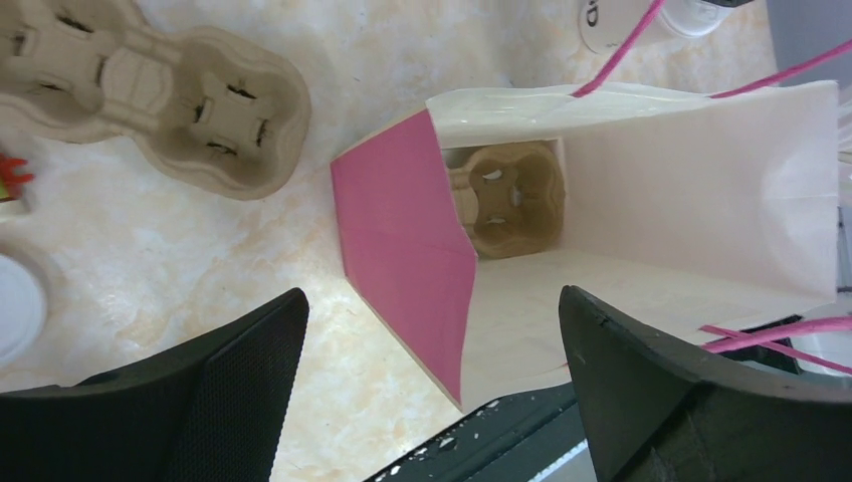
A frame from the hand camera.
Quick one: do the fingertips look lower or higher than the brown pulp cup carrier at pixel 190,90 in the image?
Lower
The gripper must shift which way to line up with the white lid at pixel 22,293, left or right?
Left
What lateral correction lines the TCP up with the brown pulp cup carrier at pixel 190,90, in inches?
Left: 6.8 inches
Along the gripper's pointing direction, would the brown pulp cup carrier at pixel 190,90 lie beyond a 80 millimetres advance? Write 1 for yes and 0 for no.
1
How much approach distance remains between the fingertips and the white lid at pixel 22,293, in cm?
9.0 centimetres
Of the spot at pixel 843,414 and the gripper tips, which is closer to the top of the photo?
The gripper tips
